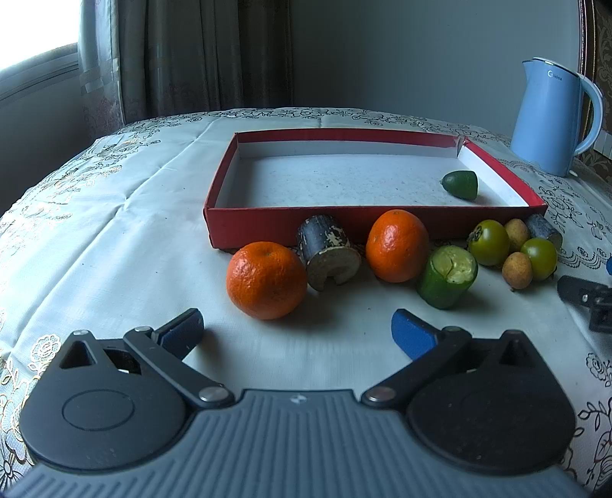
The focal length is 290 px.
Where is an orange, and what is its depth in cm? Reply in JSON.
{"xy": [266, 280], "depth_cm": 13.9}
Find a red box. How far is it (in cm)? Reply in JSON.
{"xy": [275, 179], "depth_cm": 29.1}
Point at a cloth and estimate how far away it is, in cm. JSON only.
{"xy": [149, 58], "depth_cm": 56.6}
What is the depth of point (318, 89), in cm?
114.9
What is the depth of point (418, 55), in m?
0.885
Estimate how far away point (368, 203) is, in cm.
25.4
